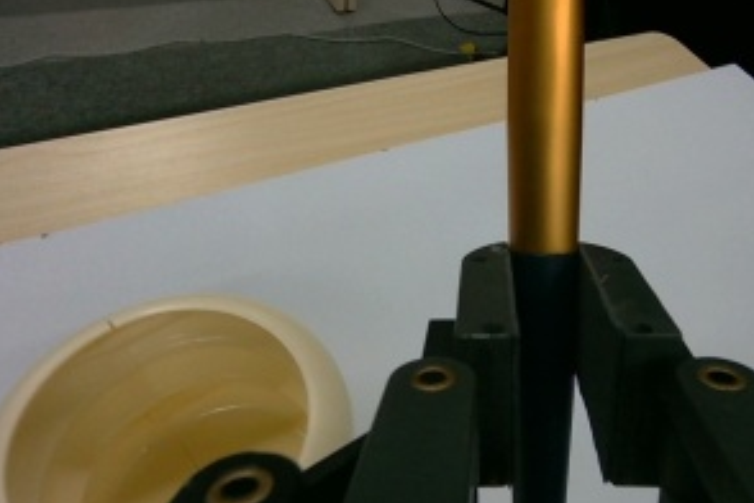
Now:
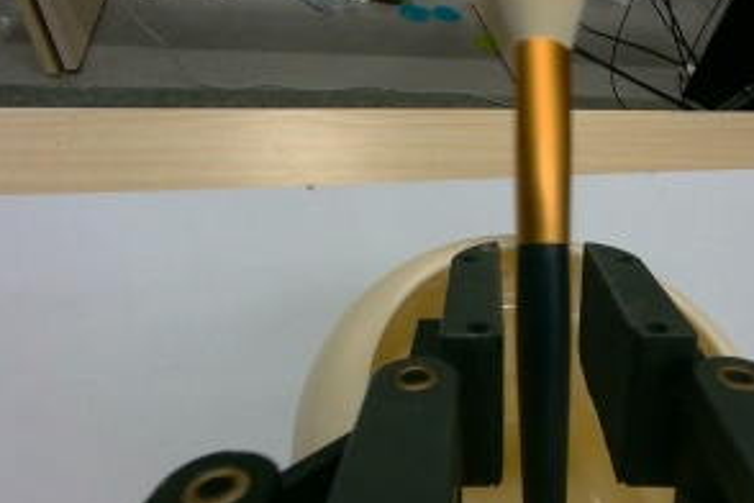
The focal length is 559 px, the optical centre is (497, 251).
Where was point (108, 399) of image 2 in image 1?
out of view
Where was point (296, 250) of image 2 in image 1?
[38, 304]
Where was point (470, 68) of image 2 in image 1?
[286, 3]
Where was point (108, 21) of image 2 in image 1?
out of view
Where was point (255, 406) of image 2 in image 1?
hidden
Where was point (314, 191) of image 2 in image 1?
[51, 239]
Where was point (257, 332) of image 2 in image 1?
[9, 391]
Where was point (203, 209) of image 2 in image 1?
out of view
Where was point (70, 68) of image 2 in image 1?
out of view
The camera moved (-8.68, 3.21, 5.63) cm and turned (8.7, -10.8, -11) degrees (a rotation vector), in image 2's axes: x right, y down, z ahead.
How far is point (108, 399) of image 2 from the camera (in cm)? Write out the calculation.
In image 1: out of view, so can't triangulate
Depth by eye ≈ 19.1 cm
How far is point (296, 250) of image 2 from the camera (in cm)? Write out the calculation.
In image 1: (38, 304)
Lens distortion: small
Corrected for the turn = (38, 304) rotated by (-8.7, 10.8, 11) degrees = (178, 309)
Parallax in x = 178 - 296 = -118 px
Pixels from centre = 178 - 497 = -319 px
Depth = (focal length × move right - pixels from centre × move ahead) / parallax = (559 × (-8.68) - (-319) × 5.63) / (-118) = (-4852.12 - (-1795.97)) / (-118) = -3056.15 / (-118) = 25.9 cm
